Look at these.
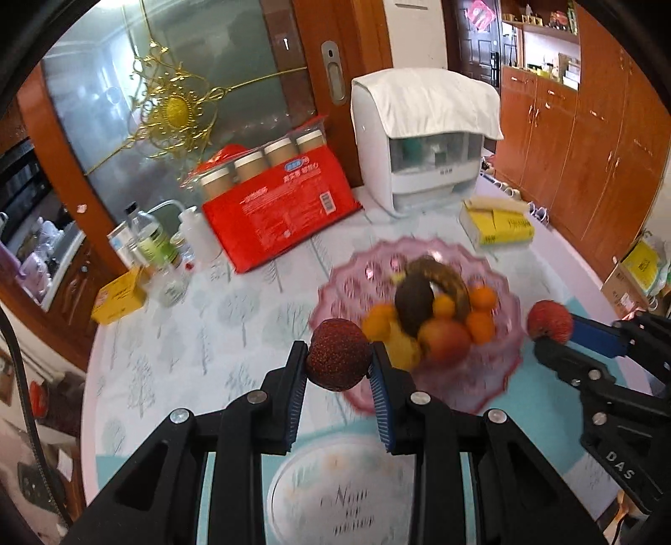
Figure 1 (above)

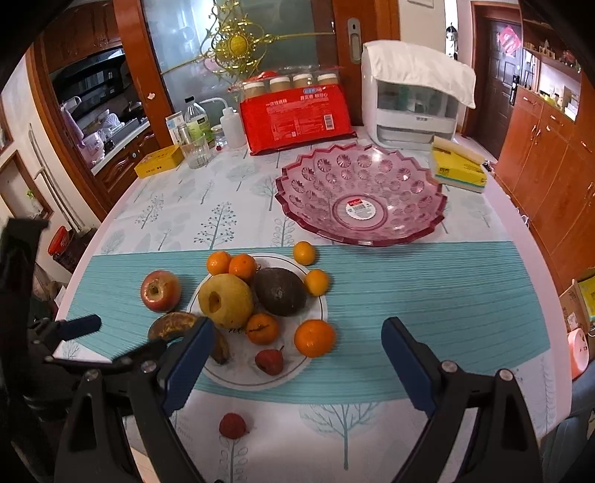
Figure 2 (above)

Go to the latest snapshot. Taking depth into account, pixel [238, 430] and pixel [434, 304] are 29.2 cm apart.
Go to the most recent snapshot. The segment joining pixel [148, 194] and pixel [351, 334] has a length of 63.8 cm.
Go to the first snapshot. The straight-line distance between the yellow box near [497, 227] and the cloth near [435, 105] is 24.3 cm.
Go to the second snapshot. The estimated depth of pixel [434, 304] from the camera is 26.8 cm.
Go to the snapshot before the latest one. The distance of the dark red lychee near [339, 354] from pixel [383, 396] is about 2.9 cm.
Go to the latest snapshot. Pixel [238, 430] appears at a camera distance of 18.6 cm.
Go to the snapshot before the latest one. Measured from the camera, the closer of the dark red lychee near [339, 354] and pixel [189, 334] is the dark red lychee near [339, 354].
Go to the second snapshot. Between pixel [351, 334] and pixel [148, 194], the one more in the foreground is pixel [351, 334].
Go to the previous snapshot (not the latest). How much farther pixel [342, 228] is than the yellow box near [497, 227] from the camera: 13.9 cm.
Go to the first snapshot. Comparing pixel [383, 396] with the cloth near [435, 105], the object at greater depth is the cloth near [435, 105].
